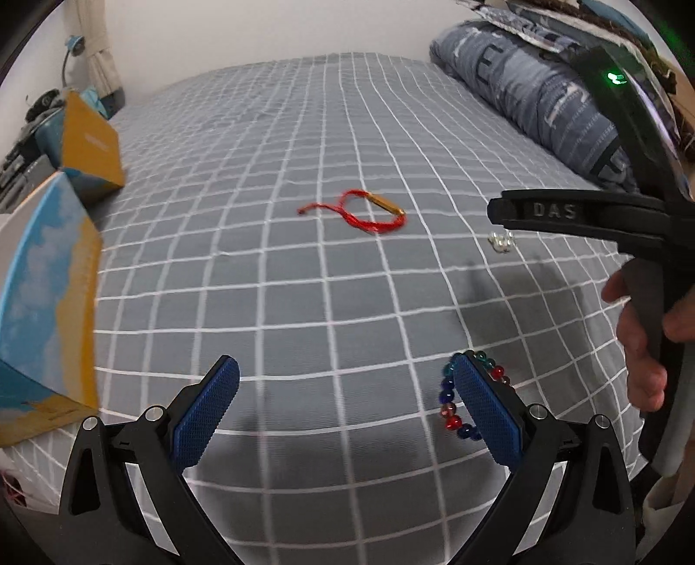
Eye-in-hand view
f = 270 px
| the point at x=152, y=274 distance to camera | 0.208m |
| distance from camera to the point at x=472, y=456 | 0.127m |
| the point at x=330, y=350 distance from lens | 0.175m |
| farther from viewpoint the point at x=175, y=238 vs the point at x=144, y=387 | the point at x=175, y=238 |
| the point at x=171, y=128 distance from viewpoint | 0.503m |
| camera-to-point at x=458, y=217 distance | 0.259m |
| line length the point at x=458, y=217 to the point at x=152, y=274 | 0.313m |
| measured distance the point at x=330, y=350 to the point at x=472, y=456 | 0.119m |
